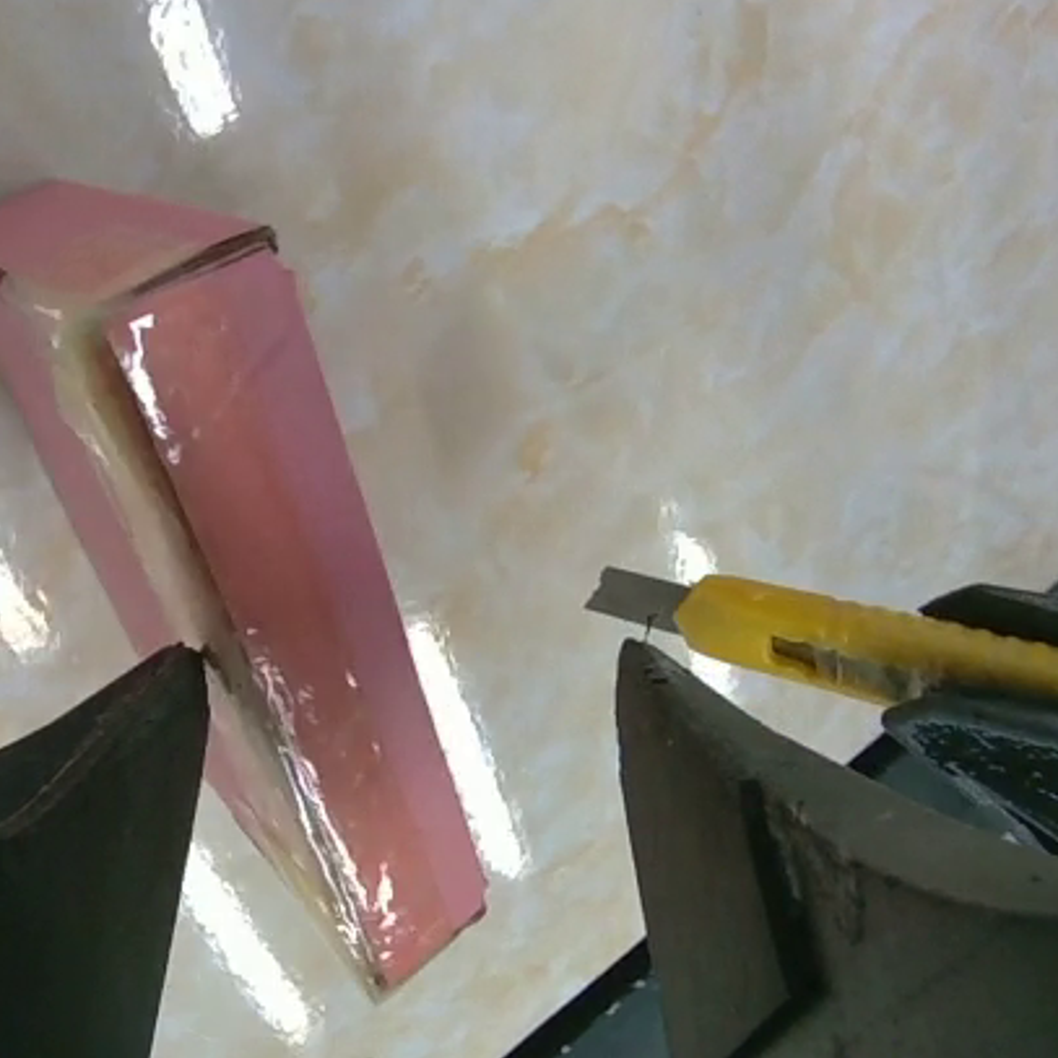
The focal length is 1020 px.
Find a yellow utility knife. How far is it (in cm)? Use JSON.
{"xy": [864, 653], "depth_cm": 16.4}
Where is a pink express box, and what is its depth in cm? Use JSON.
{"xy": [235, 549], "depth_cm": 12.4}
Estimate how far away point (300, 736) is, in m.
0.140
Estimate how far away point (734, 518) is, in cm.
31.1
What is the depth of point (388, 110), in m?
0.206
